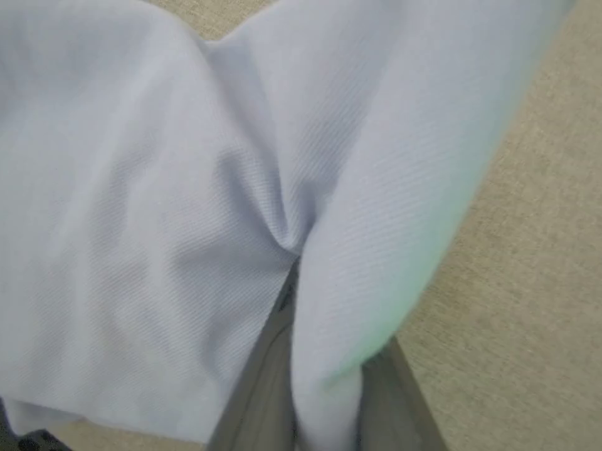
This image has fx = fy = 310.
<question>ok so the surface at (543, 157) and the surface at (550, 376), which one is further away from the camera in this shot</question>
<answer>surface at (543, 157)</answer>
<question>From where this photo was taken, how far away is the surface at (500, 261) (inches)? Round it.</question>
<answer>6</answer>
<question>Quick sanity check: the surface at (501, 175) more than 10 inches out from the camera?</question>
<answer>no</answer>
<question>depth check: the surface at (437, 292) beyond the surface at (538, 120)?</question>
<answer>no</answer>
